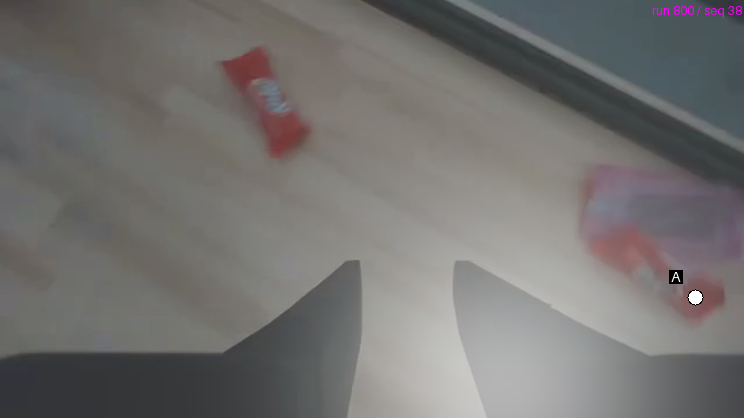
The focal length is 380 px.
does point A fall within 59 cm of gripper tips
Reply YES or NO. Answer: YES
